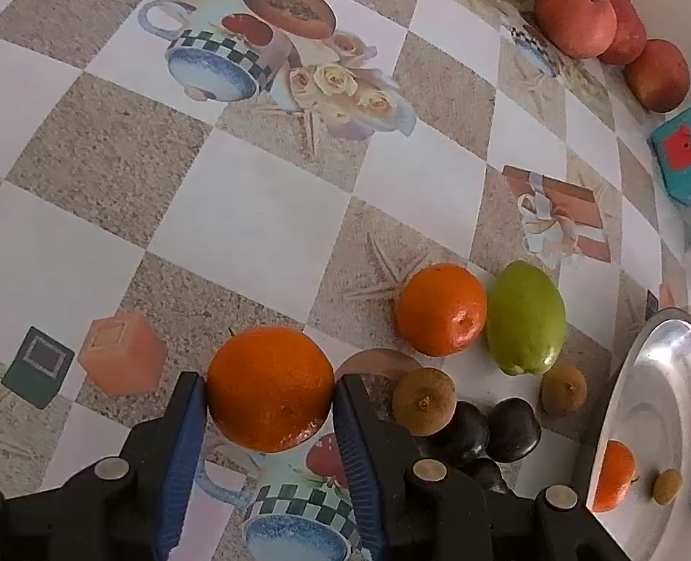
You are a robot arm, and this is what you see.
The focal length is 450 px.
If I'm looking through this camera, how far away is the surface at (124, 4)? [cm] A rough figure will do. Just the number.
17
camera to the surface at (332, 144) distance pls
[cm] A rough figure will do. Just the number.
20
does the camera sit more than 10 cm from the surface at (414, 124)
(yes/no)
yes
Estimate the camera's range to the surface at (56, 423). [cm] A rough figure will do. Just the number.
13
Tell me the distance from the viewpoint to the surface at (339, 548). [cm] A rough figure will do. Just the number.
16
